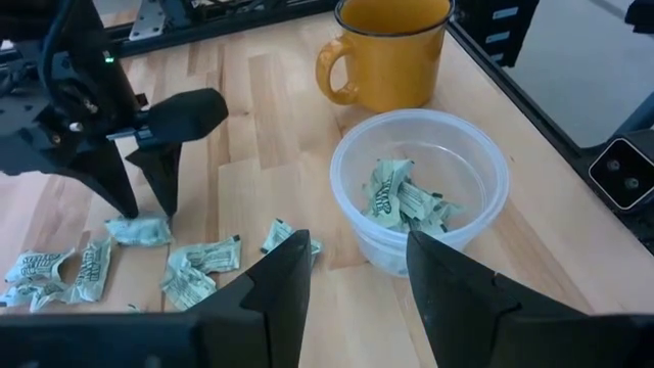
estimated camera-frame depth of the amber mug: 11.5 inches
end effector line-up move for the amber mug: Right 1.6 inches / up 2.9 inches
